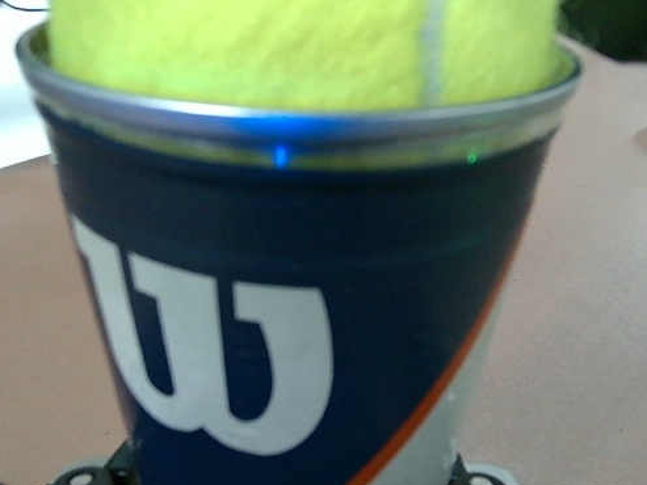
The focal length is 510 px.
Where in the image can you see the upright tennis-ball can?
(298, 329)

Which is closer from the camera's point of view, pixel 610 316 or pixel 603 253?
pixel 610 316

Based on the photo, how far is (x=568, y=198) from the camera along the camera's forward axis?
45.6cm

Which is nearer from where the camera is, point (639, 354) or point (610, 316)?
point (639, 354)

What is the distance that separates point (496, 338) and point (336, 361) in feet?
0.890

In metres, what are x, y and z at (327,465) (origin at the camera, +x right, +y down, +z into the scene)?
(0.001, 0.035, 0.078)

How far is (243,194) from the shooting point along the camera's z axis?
5.7cm

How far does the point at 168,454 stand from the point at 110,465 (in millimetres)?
36

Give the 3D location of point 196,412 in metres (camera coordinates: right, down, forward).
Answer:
(-0.019, 0.026, 0.076)

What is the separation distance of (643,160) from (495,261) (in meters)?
0.564

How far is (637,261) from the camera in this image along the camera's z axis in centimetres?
38.9

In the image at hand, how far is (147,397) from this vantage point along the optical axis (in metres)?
0.079

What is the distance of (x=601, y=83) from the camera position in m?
0.721

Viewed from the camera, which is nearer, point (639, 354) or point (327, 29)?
point (327, 29)

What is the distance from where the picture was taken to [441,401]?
8.1 centimetres

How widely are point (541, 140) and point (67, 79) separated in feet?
0.196

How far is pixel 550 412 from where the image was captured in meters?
0.272

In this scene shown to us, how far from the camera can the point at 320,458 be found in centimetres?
7.7
